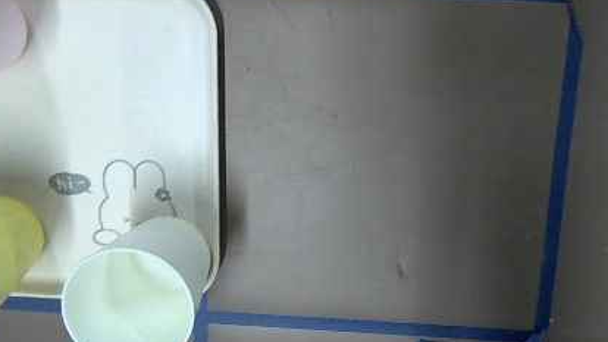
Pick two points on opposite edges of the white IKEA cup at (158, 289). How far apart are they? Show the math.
True span ≈ 9.4 cm
Edges: (75, 341), (211, 257)
Apparent span = √((211 − 75)² + (341 − 257)²) = 160 px
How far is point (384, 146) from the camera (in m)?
0.453
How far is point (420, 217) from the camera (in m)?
0.464
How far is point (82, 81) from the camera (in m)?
0.445
